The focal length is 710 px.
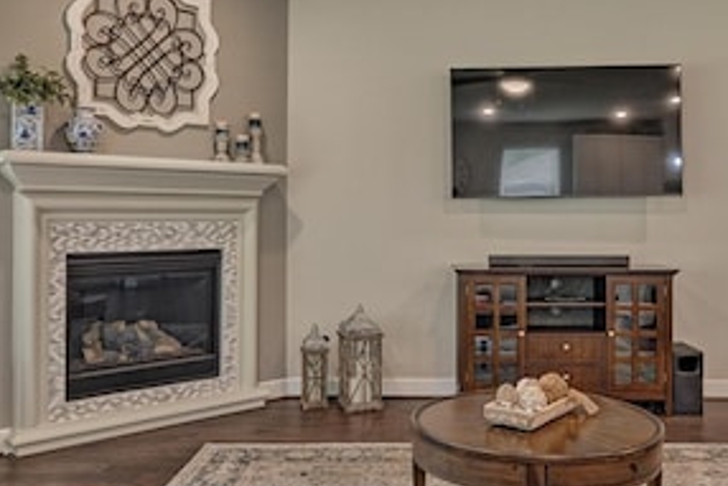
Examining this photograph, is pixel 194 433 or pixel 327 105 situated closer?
pixel 194 433

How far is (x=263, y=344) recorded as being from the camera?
15.1 feet

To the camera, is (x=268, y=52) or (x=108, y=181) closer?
(x=108, y=181)

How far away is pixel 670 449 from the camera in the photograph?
3.43 meters

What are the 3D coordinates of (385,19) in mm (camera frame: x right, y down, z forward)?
(153, -1468, 4599)

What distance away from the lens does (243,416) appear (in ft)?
14.1

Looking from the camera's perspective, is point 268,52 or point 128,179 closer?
point 128,179

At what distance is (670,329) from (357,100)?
2.41 meters

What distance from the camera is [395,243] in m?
4.65

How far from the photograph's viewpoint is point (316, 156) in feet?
15.3

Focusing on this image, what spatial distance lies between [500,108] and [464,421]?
2502 millimetres

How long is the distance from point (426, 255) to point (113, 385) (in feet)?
6.50

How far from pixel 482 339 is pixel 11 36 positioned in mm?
3007

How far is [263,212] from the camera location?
4632 mm

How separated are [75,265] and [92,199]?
1.19 ft

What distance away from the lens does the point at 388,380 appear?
464 centimetres

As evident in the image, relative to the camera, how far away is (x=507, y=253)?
4.59 m

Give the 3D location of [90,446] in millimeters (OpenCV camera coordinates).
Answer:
(-1363, 1018, 3786)

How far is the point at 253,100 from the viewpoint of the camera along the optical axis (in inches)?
178

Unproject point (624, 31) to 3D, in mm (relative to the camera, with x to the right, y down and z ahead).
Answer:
(1709, -1383, 4474)

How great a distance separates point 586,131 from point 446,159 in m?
0.91
